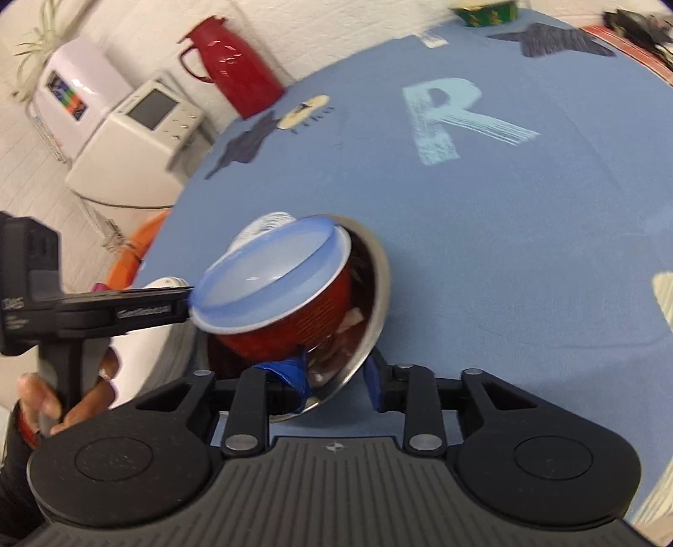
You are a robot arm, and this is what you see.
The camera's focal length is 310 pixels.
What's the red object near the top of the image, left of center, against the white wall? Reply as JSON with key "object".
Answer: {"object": "pitcher"}
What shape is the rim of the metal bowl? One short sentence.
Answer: The metal bowl's rim is round.
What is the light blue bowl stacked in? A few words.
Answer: a red bowl
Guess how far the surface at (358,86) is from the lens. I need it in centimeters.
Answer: 47.5
